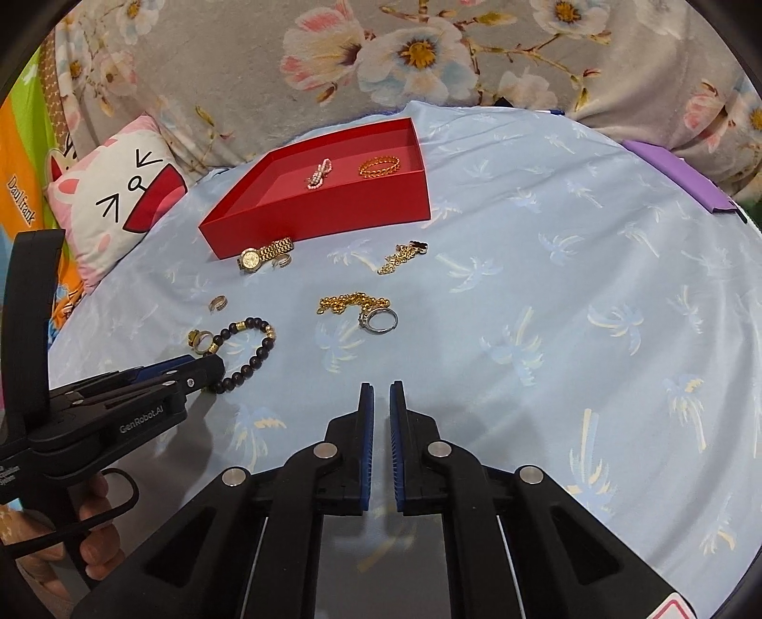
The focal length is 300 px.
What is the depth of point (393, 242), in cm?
24.6
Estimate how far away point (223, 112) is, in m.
0.46
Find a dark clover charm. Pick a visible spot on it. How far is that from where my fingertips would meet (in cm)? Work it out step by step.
Where the fingertips would meet: at (385, 401), depth ≈ 12.9 cm
Dark clover charm: at (402, 254), depth ≈ 22.9 cm
Forward = object depth - fingertip depth = 22.9 - 12.9 = 10.0 cm
Right of the fingertips ≈ 1.5 cm
Down from the fingertips ≈ -8.8 cm
Total distance = √(forward² + right² + down²) = √(10.0² + 1.5² + (-8.8)²) = 13.4 cm
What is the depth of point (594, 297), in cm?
16.2
